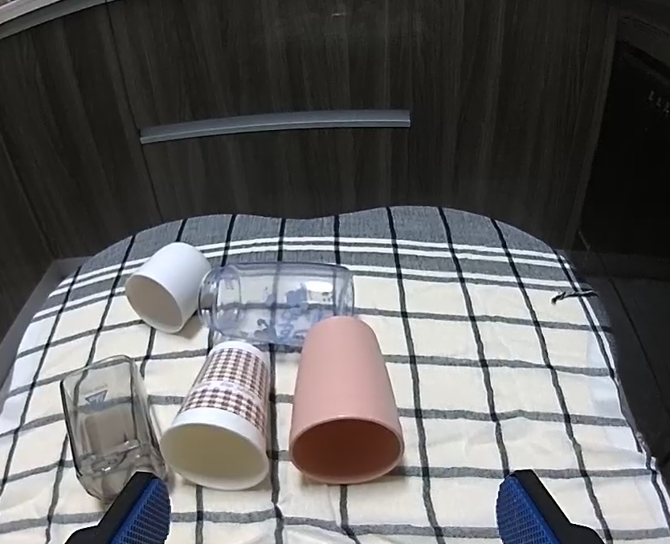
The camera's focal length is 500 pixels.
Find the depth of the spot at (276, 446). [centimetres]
34.5 centimetres
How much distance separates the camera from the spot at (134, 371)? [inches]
14.1 inches
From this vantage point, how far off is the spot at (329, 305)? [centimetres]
38.9 centimetres
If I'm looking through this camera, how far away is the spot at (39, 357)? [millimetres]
430 millimetres
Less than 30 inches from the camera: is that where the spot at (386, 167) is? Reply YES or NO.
NO
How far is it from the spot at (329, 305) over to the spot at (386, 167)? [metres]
0.729 metres
